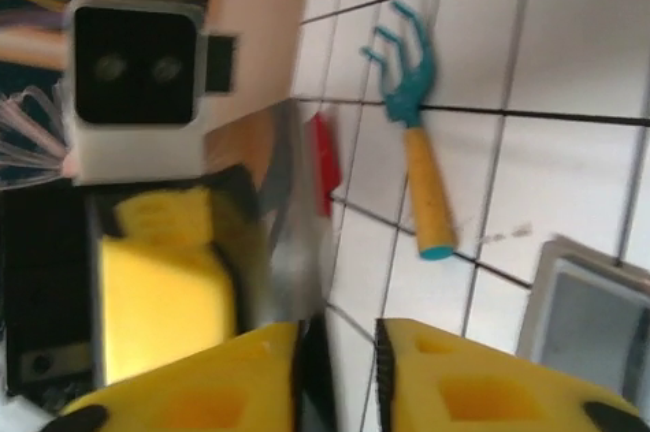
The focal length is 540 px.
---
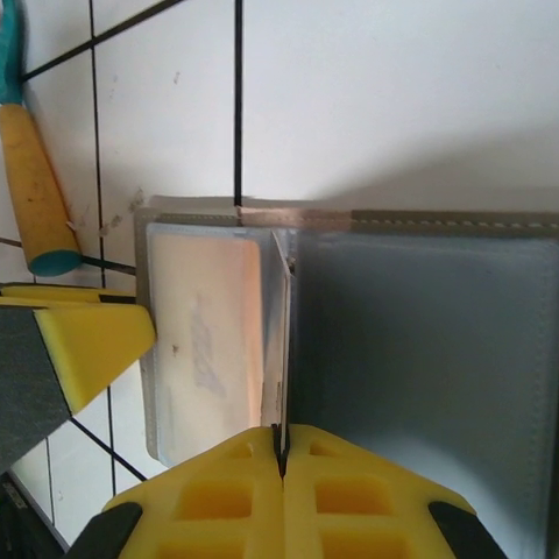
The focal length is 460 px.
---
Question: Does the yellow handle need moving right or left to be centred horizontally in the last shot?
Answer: right

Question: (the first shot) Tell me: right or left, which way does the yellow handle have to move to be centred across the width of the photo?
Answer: left

